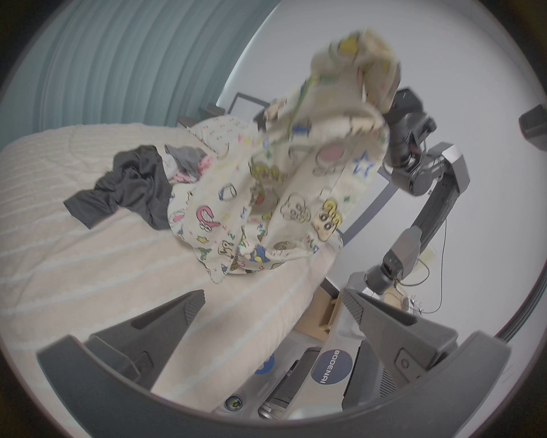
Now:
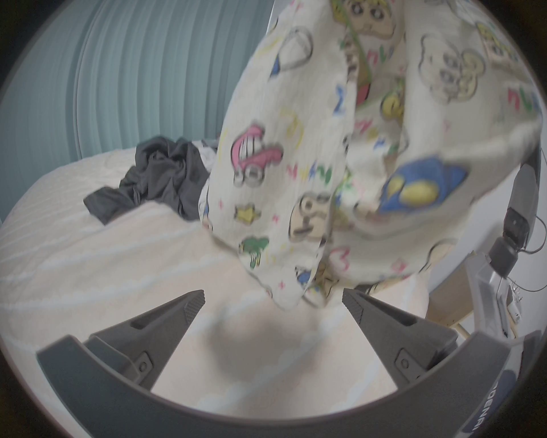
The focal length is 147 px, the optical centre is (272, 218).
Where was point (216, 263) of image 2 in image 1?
[178, 262]
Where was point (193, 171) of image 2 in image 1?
[159, 190]
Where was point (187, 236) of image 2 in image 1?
[158, 242]
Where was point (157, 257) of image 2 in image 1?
[141, 258]
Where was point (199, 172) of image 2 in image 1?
[163, 189]
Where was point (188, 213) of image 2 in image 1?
[157, 224]
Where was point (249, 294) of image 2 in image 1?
[197, 280]
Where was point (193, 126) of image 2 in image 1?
[157, 107]
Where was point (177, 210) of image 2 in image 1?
[147, 220]
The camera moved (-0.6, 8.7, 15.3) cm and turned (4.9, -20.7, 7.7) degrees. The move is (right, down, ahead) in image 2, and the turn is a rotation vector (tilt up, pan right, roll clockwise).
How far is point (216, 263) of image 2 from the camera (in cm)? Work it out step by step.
Match in image 1: (178, 262)
Lens distortion: too large to triangulate
Depth: about 18.8 cm
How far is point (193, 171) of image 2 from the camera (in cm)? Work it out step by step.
Match in image 1: (159, 190)
Lens distortion: too large to triangulate
Depth: about 29.0 cm
